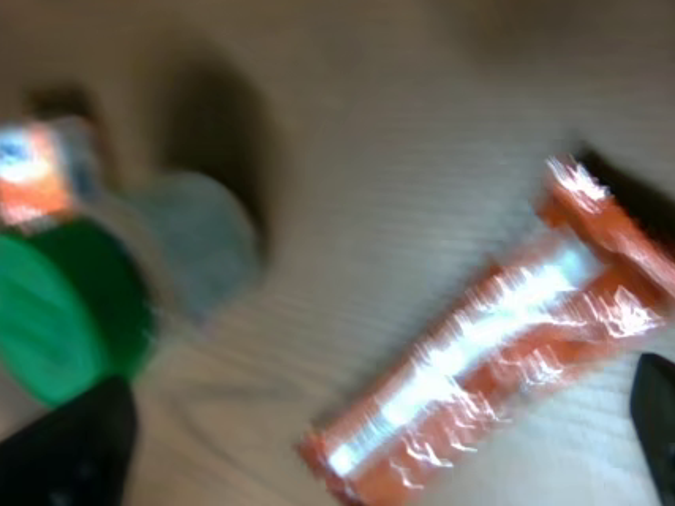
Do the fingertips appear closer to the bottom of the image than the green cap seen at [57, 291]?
Yes.
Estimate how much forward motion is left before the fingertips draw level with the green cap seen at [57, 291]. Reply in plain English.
In the pointing direction, the distance still to close between the jaws and the green cap seen at [57, 291] is 6.0 centimetres.
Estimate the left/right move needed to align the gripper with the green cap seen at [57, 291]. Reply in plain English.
The lateral move that lines the hand up with the green cap seen at [57, 291] is 9.7 centimetres to the left.
